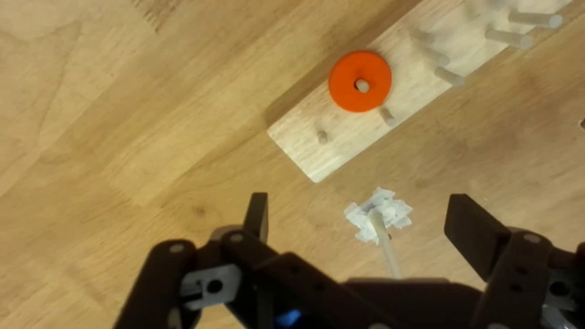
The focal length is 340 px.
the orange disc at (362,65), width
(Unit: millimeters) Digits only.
37
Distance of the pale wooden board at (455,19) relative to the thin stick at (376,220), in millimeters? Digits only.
147
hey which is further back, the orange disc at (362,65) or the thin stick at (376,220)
thin stick
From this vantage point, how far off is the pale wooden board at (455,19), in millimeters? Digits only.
194
